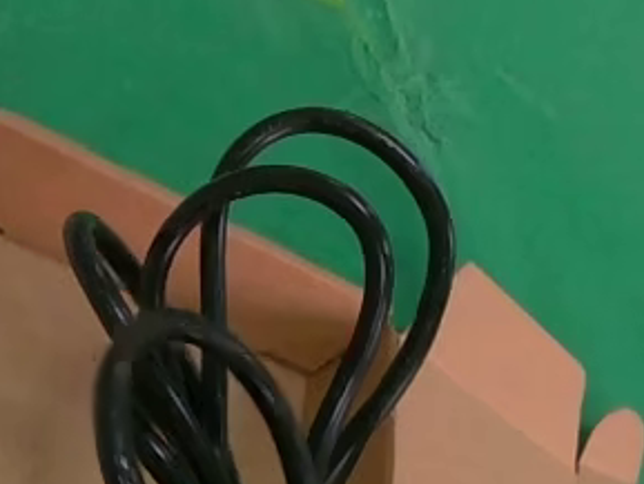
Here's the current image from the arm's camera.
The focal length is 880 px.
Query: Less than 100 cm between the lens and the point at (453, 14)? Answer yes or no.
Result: Yes
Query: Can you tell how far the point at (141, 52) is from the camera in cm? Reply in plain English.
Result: Its depth is about 39.9 cm.
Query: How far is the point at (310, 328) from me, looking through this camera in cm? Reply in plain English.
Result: Somewhere near 35.9 cm.
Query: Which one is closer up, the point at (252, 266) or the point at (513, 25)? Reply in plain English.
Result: The point at (252, 266) is closer.
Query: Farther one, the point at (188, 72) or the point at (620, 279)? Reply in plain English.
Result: It's the point at (620, 279).
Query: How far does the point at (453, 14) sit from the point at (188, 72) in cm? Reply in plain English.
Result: Looks like 23.1 cm.
